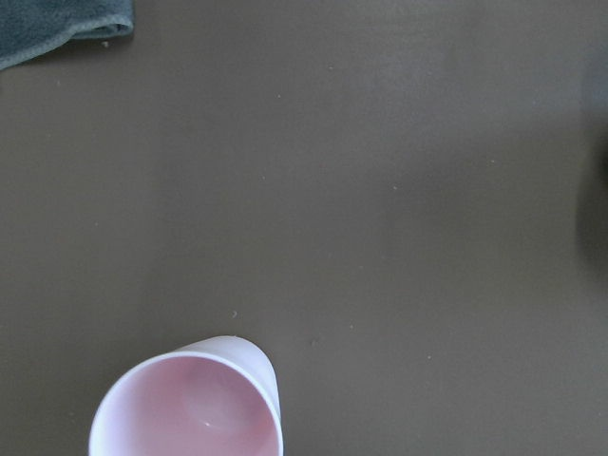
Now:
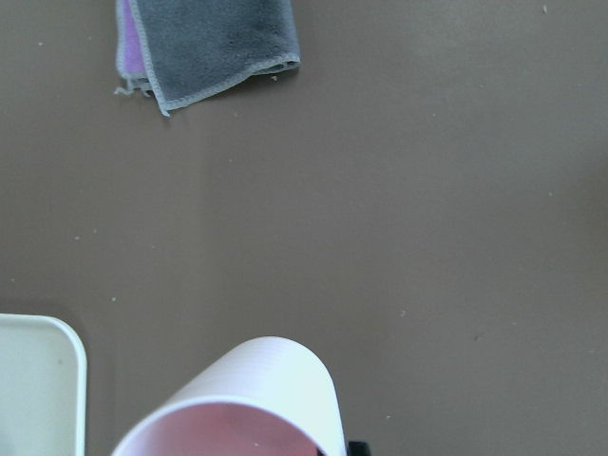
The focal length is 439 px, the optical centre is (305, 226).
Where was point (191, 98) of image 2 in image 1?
[6, 60]
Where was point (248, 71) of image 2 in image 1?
[68, 32]
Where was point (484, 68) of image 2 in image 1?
[333, 50]
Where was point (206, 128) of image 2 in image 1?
[23, 96]
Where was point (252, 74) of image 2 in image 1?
[73, 36]
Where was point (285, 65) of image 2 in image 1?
[113, 28]
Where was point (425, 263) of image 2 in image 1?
[261, 259]
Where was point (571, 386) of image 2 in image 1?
[407, 394]
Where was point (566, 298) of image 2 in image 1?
[406, 300]
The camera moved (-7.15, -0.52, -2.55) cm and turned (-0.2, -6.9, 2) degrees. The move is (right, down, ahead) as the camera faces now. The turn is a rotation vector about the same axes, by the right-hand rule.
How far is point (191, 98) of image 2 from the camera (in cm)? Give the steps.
Match in image 1: (6, 60)
Lens distortion: small
Corrected for the turn = (6, 60) rotated by (0.2, 6.9, -2) degrees = (72, 79)
Shift in x = 72 - 191 = -119 px
Pixels from centre = 72 - 305 = -233 px
Depth = (focal length * move right - pixels from centre * move ahead) / shift = (439 * (-7.15) - (-233) * (-2.55)) / (-119) = (-3138.85 - 594.15) / (-119) = -3733 / (-119) = 31.4 cm
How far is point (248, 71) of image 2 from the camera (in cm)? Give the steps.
Match in image 1: (68, 32)
Lens distortion: small
Corrected for the turn = (68, 32) rotated by (0.2, 6.9, -2) degrees = (126, 48)
Shift in x = 126 - 248 = -122 px
Pixels from centre = 126 - 305 = -179 px
Depth = (focal length * move right - pixels from centre * move ahead) / shift = (439 * (-7.15) - (-179) * (-2.55)) / (-122) = (-3138.85 - 456.45) / (-122) = -3595.3 / (-122) = 29.5 cm
